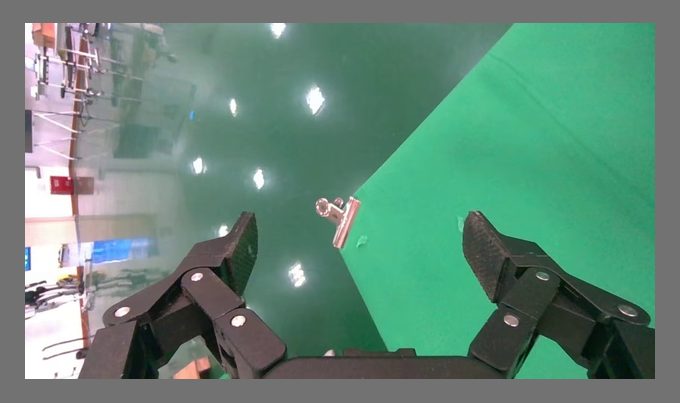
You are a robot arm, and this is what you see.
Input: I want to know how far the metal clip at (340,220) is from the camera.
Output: 460 millimeters
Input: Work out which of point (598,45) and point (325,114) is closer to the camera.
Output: point (598,45)
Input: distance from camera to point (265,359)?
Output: 75 millimeters
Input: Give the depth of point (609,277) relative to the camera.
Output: 253 millimeters
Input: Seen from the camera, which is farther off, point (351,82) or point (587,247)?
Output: point (351,82)
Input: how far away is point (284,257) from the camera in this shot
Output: 573 millimeters
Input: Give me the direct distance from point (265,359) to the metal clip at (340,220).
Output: 386 millimeters
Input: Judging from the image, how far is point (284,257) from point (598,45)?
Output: 493 millimeters
